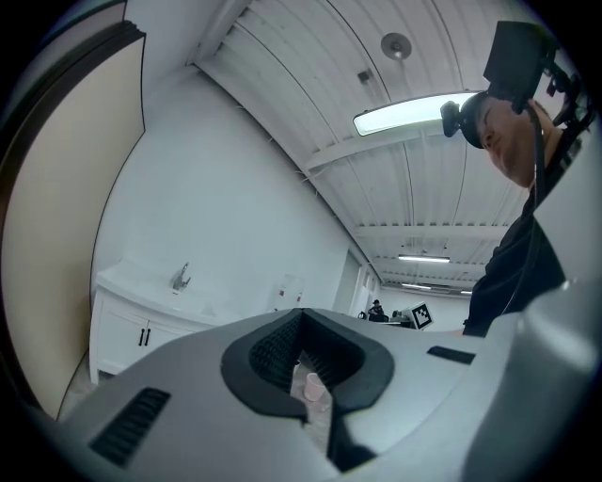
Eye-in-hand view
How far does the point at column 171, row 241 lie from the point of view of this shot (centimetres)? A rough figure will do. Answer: Around 97 centimetres
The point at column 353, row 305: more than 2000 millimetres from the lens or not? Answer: Yes
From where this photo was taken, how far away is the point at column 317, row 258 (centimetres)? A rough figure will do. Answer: Around 248 centimetres
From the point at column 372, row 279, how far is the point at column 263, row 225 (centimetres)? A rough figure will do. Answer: Around 463 centimetres
